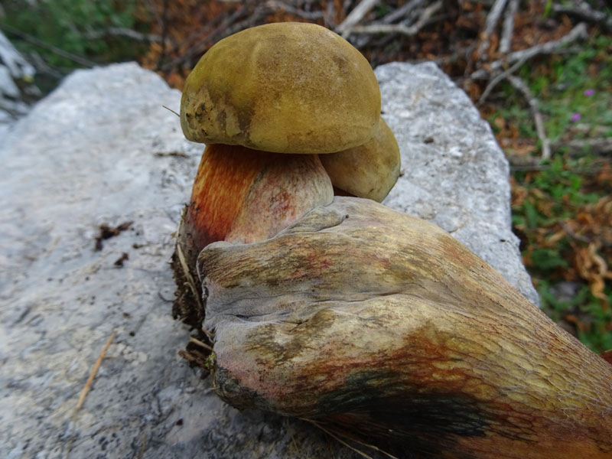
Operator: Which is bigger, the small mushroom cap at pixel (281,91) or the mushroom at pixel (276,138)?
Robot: the mushroom
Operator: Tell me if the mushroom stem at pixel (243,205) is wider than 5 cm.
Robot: nope
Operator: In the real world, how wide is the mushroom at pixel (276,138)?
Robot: 5.5 cm
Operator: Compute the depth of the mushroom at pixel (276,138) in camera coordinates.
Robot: 10.4 cm
